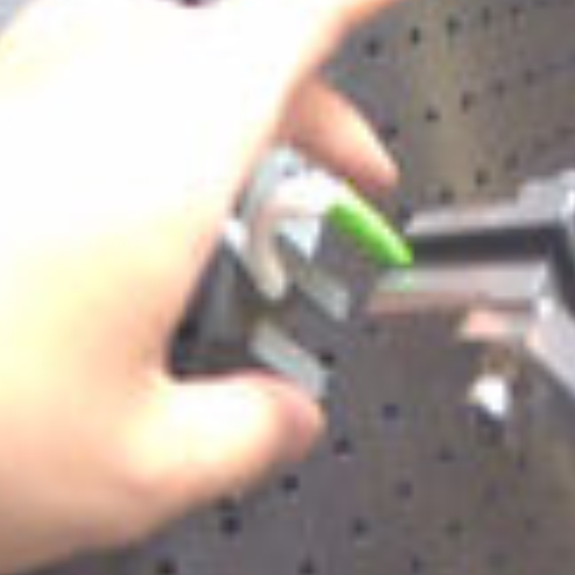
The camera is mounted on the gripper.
Prompt: How far is the point at x=550, y=152 away from the fixture at pixel x=294, y=358? No need to be exact. Reply in plain English.
Response: ~0.19 meters

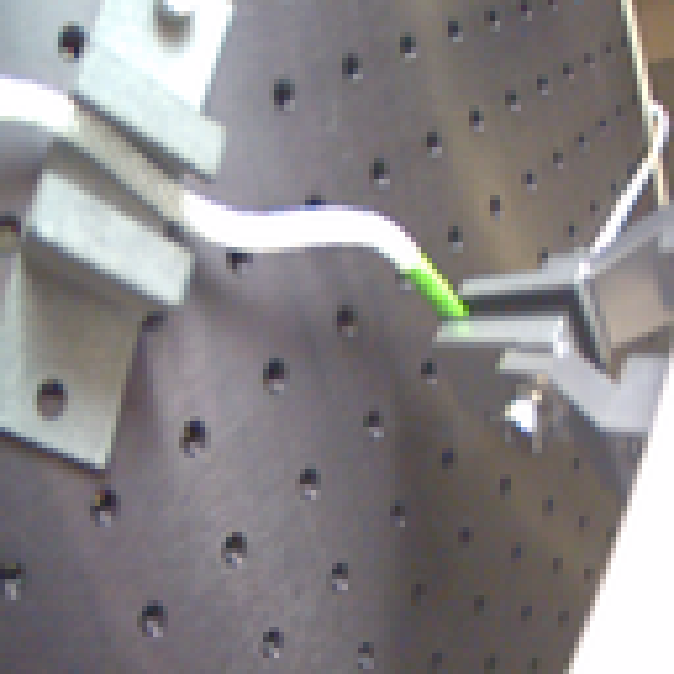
Prompt: How far is the point at x=492, y=602 away from the point at x=408, y=387? No need to be exact. Reply in plain English.
Response: ~0.08 meters

